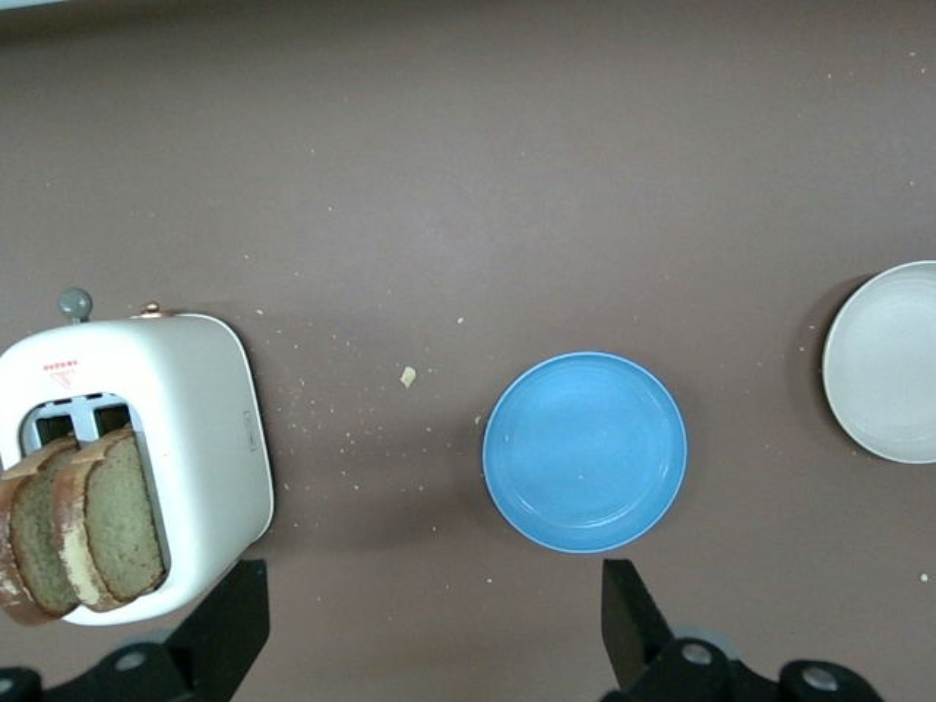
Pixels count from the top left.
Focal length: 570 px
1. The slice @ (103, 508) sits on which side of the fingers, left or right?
Left, I think.
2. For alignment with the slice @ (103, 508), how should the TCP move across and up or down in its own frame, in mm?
It's 223 millimetres left and 50 millimetres down.
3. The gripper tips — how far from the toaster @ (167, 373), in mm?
328 millimetres.
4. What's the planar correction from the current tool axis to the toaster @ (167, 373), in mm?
Shift 212 millimetres left and 29 millimetres up.
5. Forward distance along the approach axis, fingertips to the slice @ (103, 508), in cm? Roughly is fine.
Still 19 centimetres.
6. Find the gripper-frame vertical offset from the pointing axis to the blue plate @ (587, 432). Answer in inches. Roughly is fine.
Go 2 inches down.
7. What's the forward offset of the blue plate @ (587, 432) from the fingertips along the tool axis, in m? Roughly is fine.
0.40 metres along the approach axis.
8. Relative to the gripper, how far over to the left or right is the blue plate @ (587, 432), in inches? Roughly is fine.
For the blue plate @ (587, 432): 5 inches right.
